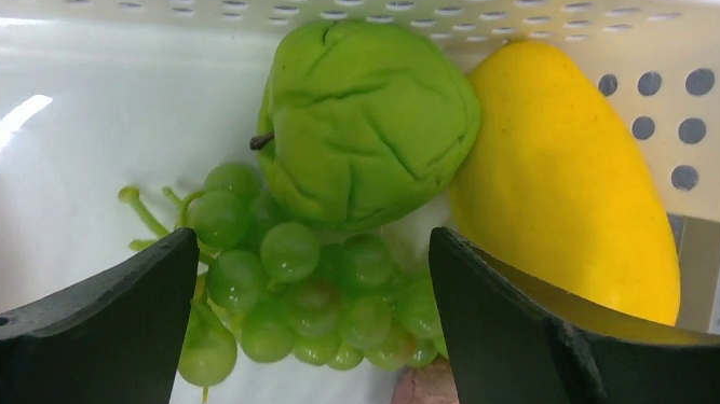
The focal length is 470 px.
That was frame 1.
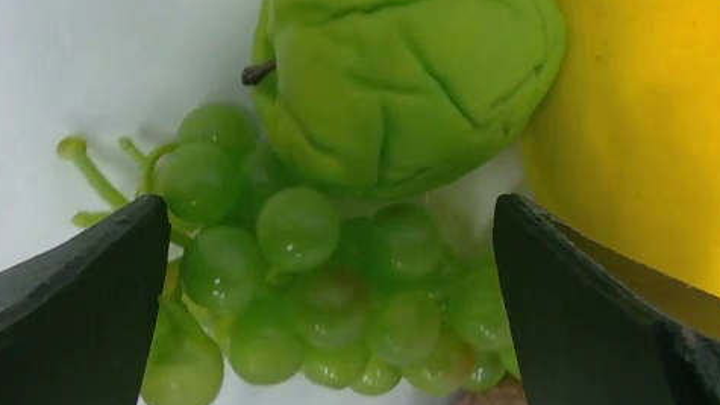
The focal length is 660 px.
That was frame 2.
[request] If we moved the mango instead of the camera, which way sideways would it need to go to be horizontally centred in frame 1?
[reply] left
